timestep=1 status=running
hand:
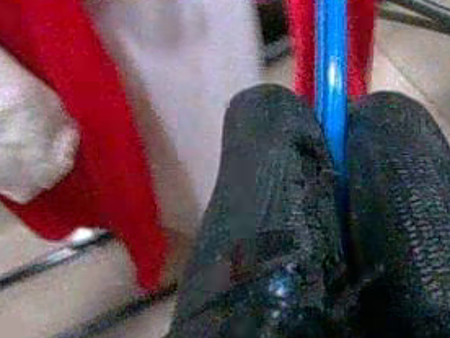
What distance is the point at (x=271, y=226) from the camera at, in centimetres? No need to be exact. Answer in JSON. {"result_cm": 6}
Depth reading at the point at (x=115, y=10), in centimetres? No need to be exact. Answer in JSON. {"result_cm": 60}
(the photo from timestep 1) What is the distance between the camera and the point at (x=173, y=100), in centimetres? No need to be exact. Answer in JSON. {"result_cm": 70}
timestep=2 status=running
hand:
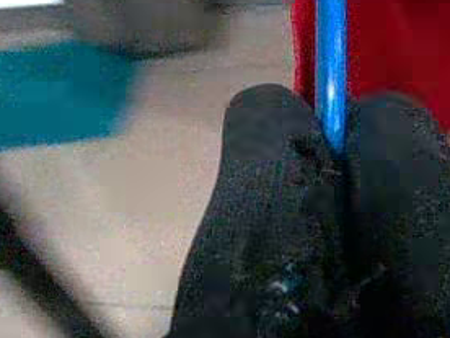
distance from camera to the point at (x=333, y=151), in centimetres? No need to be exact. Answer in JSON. {"result_cm": 8}
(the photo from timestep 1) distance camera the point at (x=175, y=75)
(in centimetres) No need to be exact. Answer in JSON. {"result_cm": 68}
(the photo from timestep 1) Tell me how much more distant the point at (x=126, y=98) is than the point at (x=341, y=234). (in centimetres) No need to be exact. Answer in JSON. {"result_cm": 59}
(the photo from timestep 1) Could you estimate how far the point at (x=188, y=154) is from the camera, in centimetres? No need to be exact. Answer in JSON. {"result_cm": 77}
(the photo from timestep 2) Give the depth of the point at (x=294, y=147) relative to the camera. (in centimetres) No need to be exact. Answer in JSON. {"result_cm": 8}
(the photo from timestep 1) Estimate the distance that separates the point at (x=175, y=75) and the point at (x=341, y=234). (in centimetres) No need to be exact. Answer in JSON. {"result_cm": 62}
